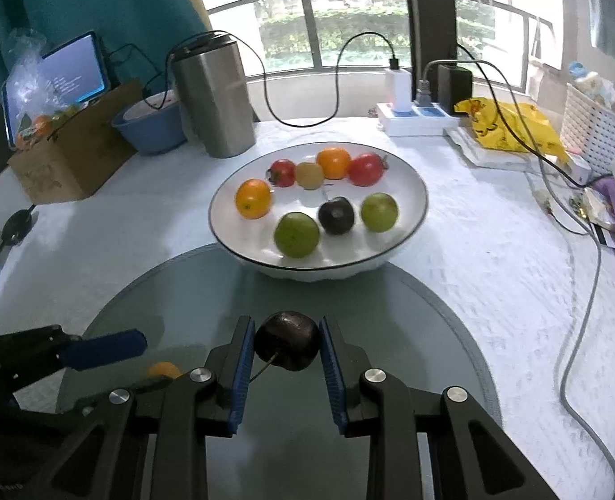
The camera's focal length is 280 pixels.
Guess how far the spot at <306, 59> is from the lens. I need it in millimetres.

Roughly 1569 millimetres.

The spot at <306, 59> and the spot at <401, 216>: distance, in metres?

roughly 1.873 metres

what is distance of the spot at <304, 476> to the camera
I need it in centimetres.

Maybe 10.6 centimetres.

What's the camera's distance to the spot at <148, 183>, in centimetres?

It's roughly 33.1 centimetres from the lens.

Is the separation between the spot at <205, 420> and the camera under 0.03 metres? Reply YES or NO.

NO.

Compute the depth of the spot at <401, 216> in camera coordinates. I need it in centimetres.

The camera is 20.7 centimetres from the spot at <401, 216>.

